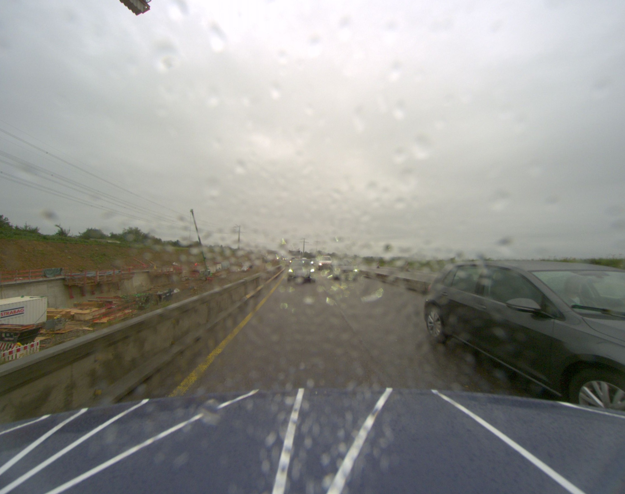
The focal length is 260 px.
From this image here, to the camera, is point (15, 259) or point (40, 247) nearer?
point (15, 259)

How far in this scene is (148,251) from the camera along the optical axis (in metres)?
69.2

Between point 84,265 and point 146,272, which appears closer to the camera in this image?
point 84,265

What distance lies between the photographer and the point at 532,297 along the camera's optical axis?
3938 millimetres

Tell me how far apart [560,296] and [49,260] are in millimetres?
55979

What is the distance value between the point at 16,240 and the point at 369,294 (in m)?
54.6

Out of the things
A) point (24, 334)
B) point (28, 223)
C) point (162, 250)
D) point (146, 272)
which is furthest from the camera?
point (162, 250)

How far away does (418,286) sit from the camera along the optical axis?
11.9 m

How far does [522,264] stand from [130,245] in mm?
77448

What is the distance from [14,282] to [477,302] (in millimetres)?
43869

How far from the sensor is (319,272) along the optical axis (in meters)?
28.7

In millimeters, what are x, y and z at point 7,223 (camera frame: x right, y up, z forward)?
(-68556, 5266, 55803)

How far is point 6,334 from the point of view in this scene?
17896mm

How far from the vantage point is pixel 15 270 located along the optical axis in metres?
31.9

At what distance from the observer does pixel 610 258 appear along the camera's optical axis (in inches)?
862

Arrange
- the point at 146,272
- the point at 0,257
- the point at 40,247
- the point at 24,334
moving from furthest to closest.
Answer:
the point at 146,272, the point at 40,247, the point at 0,257, the point at 24,334

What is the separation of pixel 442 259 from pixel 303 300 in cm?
3767

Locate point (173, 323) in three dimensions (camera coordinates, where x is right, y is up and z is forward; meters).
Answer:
(-2.19, -1.20, 3.94)

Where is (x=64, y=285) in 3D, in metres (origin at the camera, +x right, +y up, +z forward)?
(-34.46, -5.36, 34.37)

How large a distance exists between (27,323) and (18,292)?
32.3ft

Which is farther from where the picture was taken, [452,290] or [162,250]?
[162,250]

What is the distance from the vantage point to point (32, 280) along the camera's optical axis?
2996cm

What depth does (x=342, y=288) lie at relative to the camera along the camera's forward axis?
14.0 metres
